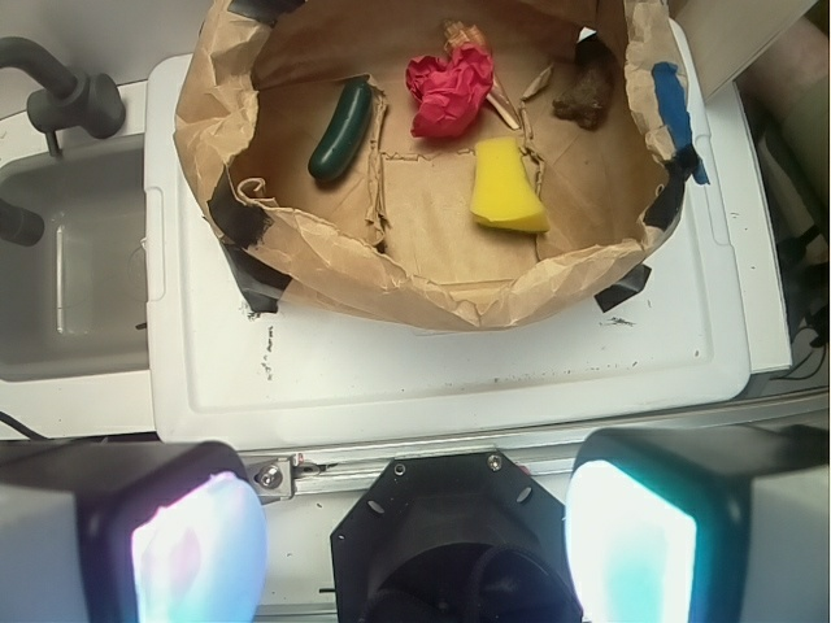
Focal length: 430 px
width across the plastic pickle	2.4 centimetres
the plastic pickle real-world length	7.4 centimetres
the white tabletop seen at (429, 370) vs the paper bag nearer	The paper bag
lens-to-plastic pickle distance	27.8 centimetres
